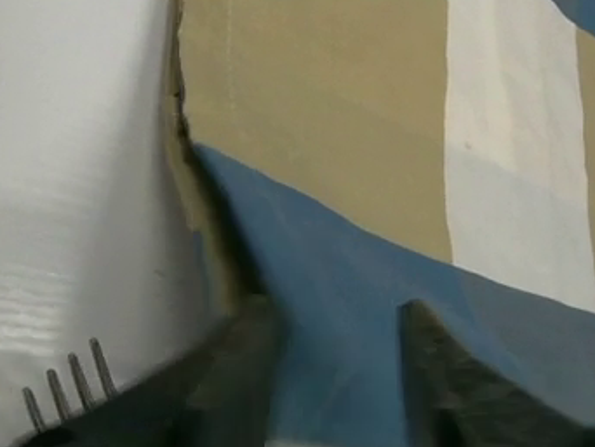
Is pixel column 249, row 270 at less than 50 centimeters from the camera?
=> yep
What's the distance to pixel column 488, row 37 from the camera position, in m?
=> 0.361 meters
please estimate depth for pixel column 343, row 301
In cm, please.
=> 24.5 centimeters
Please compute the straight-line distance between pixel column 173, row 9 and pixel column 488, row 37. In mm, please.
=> 194 millimeters
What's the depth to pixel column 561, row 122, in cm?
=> 39.6 centimeters
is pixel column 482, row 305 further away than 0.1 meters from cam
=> yep
